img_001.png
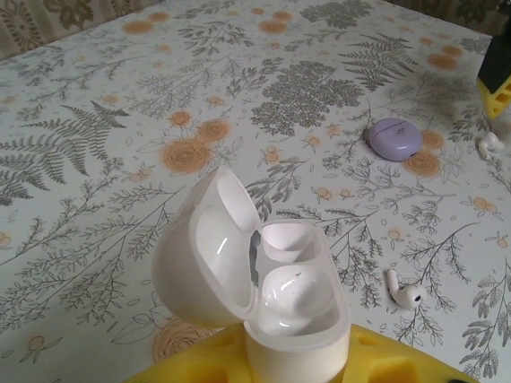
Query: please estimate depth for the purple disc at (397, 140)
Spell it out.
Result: thirty-two centimetres
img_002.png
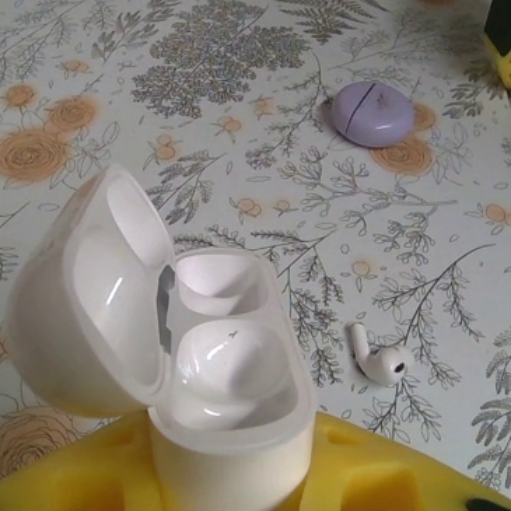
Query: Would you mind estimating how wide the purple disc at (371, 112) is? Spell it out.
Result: five centimetres
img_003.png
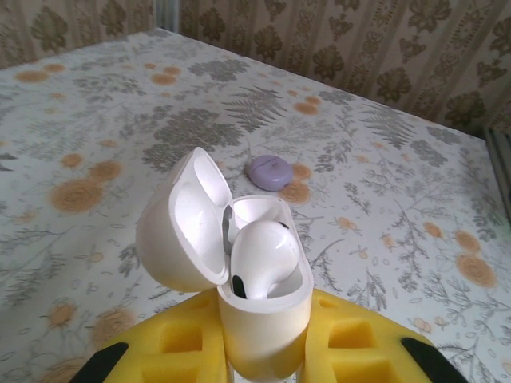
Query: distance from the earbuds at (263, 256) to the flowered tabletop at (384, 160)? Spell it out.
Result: forty-two centimetres
